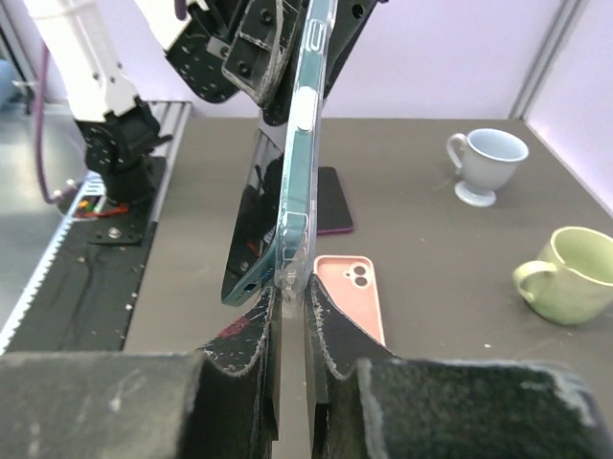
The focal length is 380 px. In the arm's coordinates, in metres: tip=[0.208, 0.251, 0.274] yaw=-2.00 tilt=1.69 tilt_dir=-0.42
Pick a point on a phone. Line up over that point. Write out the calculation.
Phone: pixel (297, 224)
Where the gripper would land: (297, 283)
Offset right in the image: about -0.002 m
Offset up in the image: about -0.010 m, ignoring height (the point only appears above the landing spot because of the viewpoint)
Image right, in the arm's axes = (cos(yaw), sin(yaw)) = (cos(-2.00), sin(-2.00)) = (-0.416, -0.909)
Image up, in the arm's axes = (-sin(yaw), cos(yaw)) = (0.909, -0.416)
Move = offset right * image right + offset up * image up = -0.002 * (-0.416, -0.909) + (-0.010) * (0.909, -0.416) = (-0.008, 0.006) m
New position = tip + move = (0.208, 0.251) + (-0.008, 0.006) = (0.200, 0.257) m
Length of the move = sqrt((-0.008)^2 + 0.006^2) = 0.010 m
Lined up to begin with (within 0.02 m)? 0.010 < 0.02, so yes
